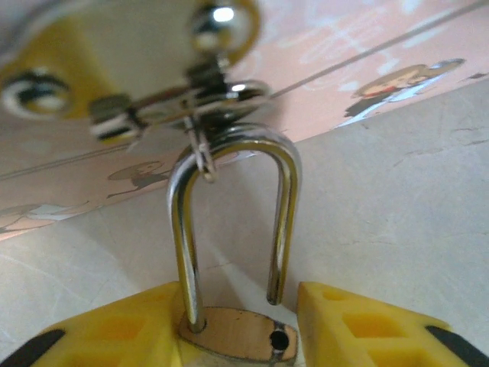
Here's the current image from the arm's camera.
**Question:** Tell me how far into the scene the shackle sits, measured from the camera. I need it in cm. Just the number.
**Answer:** 5.5

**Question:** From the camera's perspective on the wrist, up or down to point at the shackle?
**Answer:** up

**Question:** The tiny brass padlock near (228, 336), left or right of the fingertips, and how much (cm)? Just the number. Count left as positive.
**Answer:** 0.4

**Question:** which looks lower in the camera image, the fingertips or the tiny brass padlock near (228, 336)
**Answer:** the tiny brass padlock near (228, 336)

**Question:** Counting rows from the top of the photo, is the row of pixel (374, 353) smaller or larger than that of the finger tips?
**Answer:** larger

